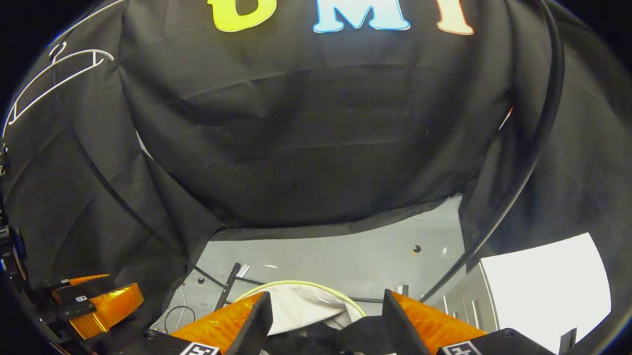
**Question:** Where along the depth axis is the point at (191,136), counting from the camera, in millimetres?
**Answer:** 859

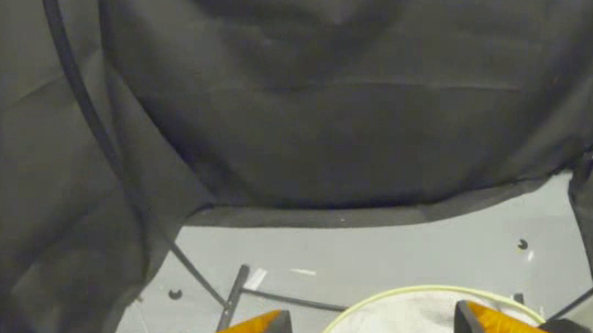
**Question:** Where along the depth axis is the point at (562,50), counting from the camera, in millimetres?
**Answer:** 656

